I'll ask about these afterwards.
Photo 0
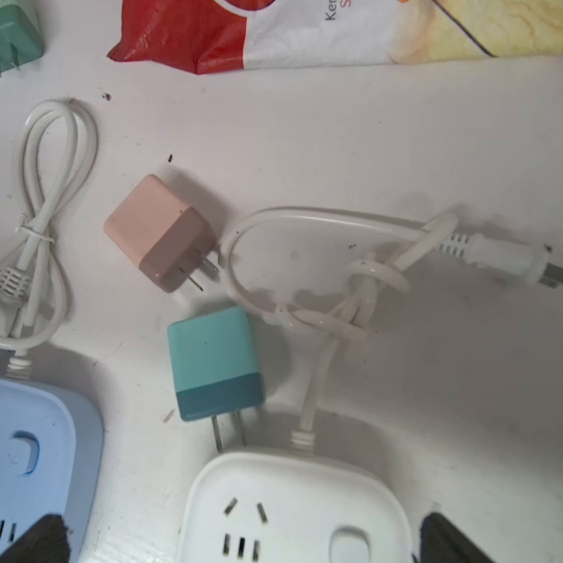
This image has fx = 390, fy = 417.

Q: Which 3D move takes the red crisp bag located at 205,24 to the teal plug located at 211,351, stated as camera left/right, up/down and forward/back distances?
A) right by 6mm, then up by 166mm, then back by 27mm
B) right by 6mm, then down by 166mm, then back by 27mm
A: B) right by 6mm, then down by 166mm, then back by 27mm
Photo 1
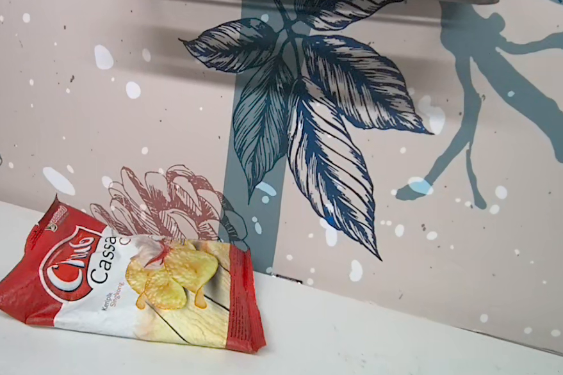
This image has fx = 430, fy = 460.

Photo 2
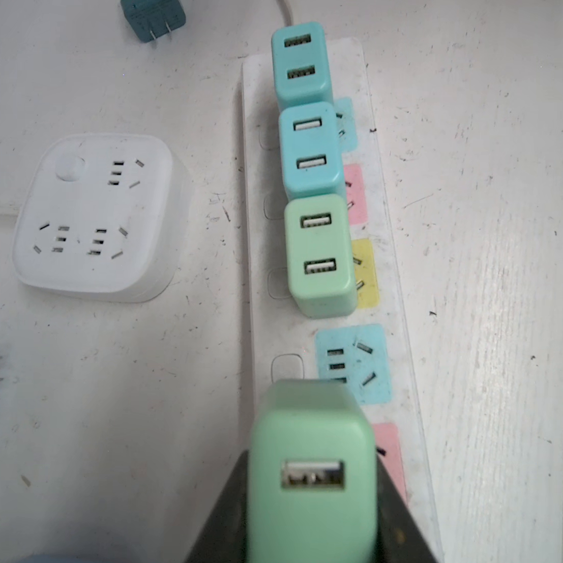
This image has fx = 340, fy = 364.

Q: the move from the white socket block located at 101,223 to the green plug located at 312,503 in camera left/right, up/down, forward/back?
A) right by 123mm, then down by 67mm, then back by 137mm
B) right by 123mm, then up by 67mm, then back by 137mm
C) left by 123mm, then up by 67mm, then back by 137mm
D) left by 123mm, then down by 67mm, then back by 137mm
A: A) right by 123mm, then down by 67mm, then back by 137mm
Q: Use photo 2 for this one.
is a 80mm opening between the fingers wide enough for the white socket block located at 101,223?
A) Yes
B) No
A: B) No
